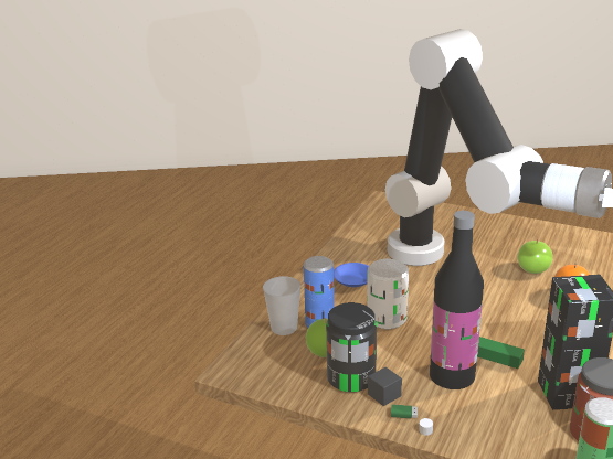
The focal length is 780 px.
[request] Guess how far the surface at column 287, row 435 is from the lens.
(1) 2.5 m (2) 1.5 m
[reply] (1)
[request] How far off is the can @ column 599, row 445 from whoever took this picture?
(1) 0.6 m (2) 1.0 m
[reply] (2)
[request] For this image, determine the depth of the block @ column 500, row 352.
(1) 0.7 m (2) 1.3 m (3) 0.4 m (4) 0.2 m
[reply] (2)
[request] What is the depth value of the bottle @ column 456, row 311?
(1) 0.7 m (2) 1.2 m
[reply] (2)
